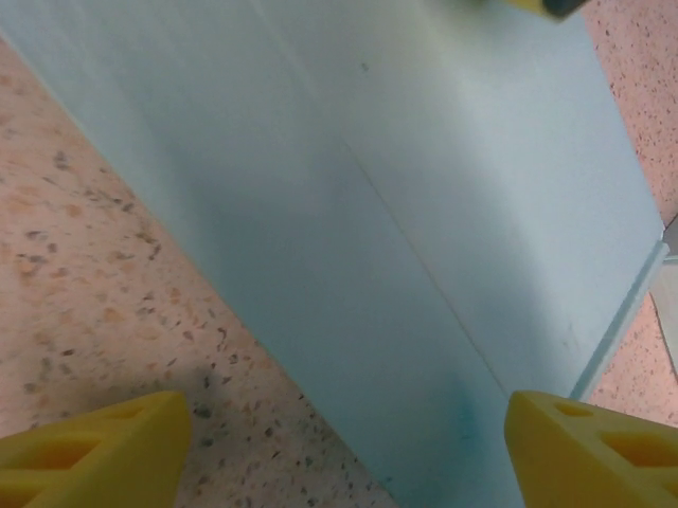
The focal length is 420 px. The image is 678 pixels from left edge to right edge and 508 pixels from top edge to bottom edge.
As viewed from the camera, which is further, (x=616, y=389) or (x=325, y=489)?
(x=616, y=389)

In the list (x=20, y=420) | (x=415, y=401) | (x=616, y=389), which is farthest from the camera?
(x=616, y=389)

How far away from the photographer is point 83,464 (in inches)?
2.42

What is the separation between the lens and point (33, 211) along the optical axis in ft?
0.300

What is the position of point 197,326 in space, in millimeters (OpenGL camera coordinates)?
(-38, -18, -109)

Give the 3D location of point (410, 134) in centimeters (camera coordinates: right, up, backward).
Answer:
(2.4, 4.3, -14.4)

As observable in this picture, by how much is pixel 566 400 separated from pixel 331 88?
0.106 meters

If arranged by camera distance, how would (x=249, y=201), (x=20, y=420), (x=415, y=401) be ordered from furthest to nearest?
(x=415, y=401) → (x=249, y=201) → (x=20, y=420)

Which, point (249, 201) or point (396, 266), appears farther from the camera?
point (396, 266)

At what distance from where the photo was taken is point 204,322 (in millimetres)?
110

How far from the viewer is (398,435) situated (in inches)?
5.36

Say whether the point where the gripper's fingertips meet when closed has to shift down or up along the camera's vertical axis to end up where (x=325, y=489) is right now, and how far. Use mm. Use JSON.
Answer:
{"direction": "down", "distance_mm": 36}

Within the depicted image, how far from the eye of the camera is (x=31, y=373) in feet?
0.297

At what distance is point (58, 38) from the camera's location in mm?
95

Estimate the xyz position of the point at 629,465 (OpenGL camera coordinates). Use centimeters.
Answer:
(4.2, -3.0, -6.0)

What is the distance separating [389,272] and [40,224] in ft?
0.316

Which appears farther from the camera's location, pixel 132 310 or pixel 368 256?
pixel 368 256

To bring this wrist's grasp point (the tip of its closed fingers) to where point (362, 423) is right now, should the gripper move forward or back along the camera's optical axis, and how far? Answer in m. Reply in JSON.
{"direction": "forward", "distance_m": 0.038}

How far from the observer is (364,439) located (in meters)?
0.131

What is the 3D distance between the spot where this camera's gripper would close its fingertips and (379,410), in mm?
44

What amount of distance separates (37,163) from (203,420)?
0.074 metres

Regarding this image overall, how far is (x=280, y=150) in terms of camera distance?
4.72 inches

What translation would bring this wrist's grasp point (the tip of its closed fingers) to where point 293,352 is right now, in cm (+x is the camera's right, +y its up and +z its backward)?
(-1.5, 0.7, -2.8)

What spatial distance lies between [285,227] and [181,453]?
6.3 cm

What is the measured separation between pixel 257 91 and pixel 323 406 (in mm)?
94

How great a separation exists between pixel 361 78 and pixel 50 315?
110 millimetres

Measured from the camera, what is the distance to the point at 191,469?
0.350 ft
